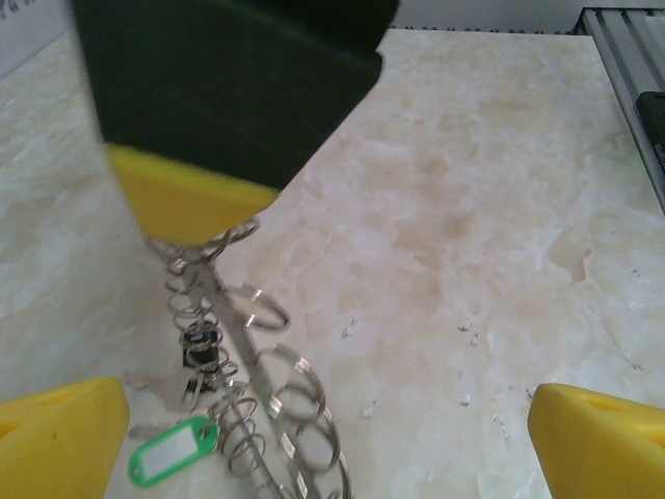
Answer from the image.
* **the green tag at [190, 441] offset from the gripper tips along pointing direction:** 86 millimeters.
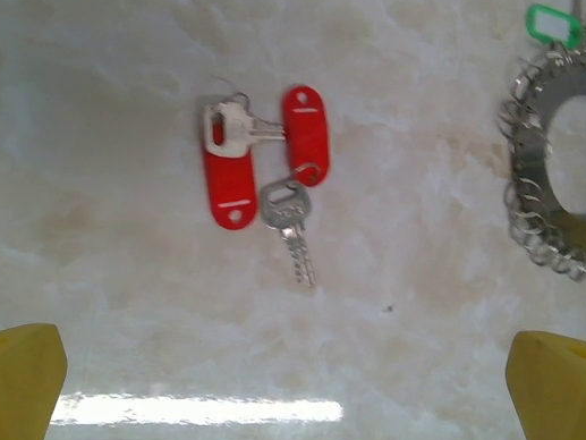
* **the green tag at [548, 24] offset from the gripper tips along pointing direction:** 241 millimeters.
